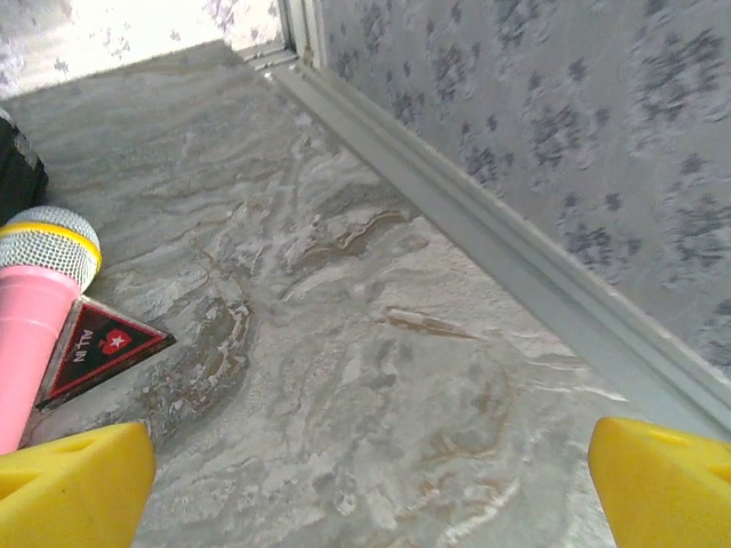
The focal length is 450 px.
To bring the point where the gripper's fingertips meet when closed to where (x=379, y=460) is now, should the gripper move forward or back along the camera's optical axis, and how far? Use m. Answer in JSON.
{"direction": "forward", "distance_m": 0.111}

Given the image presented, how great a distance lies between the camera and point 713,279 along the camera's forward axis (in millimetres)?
255

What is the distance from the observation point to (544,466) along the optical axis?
0.200 m

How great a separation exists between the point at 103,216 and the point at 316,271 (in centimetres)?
16.7

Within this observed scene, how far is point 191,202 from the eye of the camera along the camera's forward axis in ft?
1.063

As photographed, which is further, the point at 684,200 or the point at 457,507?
the point at 684,200

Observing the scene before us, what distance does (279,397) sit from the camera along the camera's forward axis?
225mm

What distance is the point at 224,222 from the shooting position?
31.0 cm

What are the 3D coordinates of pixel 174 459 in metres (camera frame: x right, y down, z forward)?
(-0.090, 0.086, 0.207)

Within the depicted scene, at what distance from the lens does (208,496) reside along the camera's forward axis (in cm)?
19.6

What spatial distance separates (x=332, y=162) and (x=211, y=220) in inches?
4.07

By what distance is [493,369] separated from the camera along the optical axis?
0.762 feet

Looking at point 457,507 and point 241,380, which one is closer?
point 457,507

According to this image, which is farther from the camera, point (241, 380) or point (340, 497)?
point (241, 380)

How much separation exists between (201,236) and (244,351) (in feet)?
0.326

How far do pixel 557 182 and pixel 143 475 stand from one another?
12.44 inches

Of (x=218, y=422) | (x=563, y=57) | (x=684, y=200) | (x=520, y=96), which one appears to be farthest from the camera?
(x=520, y=96)

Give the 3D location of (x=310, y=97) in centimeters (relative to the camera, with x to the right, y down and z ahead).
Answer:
(-5.8, -18.0, 45.2)

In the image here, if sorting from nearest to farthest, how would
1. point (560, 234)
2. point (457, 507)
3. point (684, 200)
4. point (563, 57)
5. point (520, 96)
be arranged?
point (457, 507), point (684, 200), point (563, 57), point (520, 96), point (560, 234)

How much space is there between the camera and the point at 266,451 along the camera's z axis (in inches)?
8.20

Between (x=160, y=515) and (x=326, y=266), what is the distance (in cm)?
15.5

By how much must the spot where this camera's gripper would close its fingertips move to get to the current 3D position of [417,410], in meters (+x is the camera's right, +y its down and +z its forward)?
(0.024, 0.032, 0.126)

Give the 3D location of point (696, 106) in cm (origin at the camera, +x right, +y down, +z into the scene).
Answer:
(16.7, -8.5, 22.4)

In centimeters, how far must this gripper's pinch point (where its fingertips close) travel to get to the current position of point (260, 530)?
12.7

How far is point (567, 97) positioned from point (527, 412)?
0.660ft

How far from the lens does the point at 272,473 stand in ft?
0.662

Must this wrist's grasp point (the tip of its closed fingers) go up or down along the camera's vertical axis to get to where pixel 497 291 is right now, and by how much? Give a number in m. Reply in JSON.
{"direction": "up", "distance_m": 0.025}
